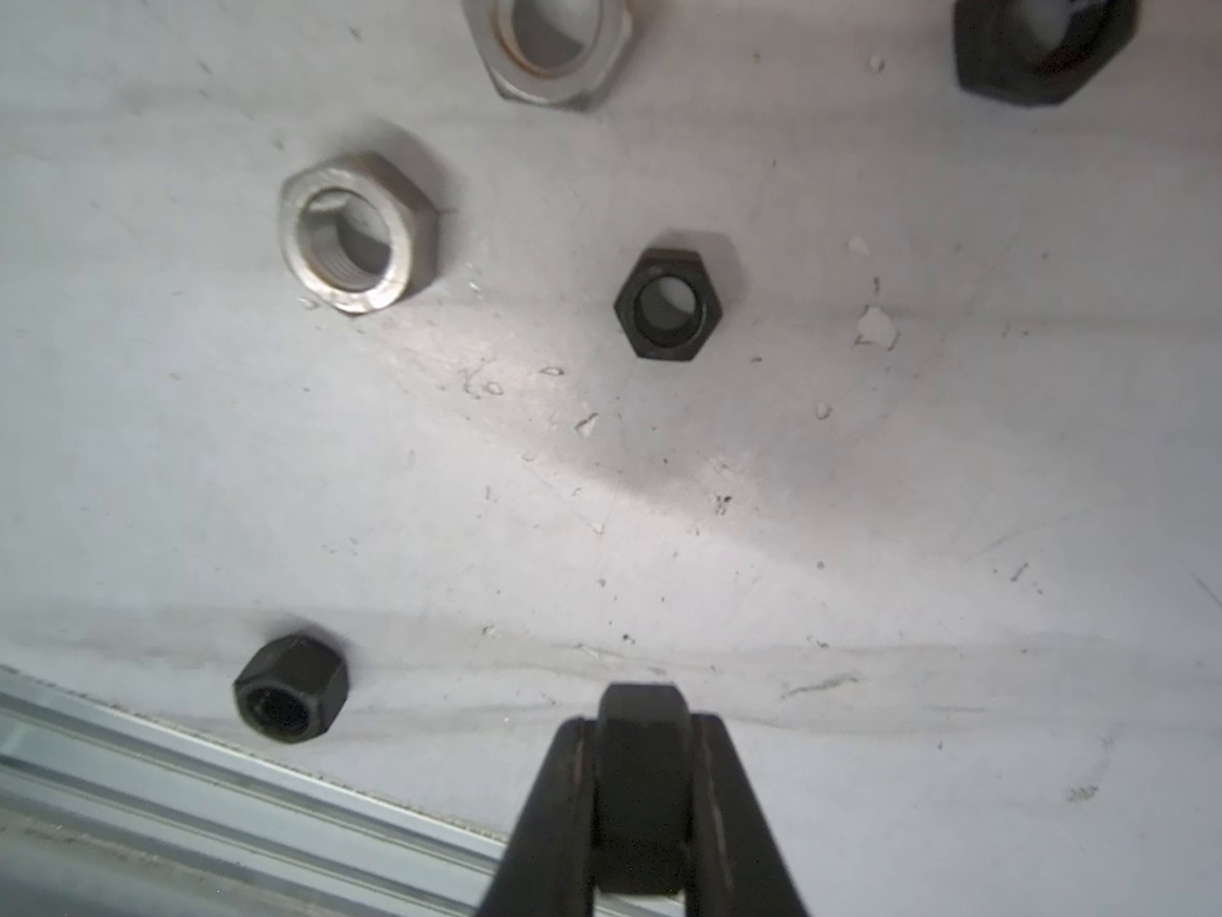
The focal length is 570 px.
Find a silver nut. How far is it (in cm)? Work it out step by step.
Position in the image: (358, 219)
Edges: (298, 277), (412, 181)
Span in the image = √((412 - 298)² + (277 - 181)²) = 149 px
Actual span ≈ 2.6 cm
Depth = focal length × actual span / span in the image = 570 × 2.6 / 149 = 9.9 cm
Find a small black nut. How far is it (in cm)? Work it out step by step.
Position in the image: (666, 298)
Edges: (621, 323), (712, 287)
Span in the image = √((712 - 621)² + (323 - 287)²) = 98 px
Actual span ≈ 1.8 cm
Depth = focal length × actual span / span in the image = 570 × 1.8 / 98 = 10.5 cm
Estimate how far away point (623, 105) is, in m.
0.10
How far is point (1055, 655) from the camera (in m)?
0.14
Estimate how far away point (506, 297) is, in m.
0.11
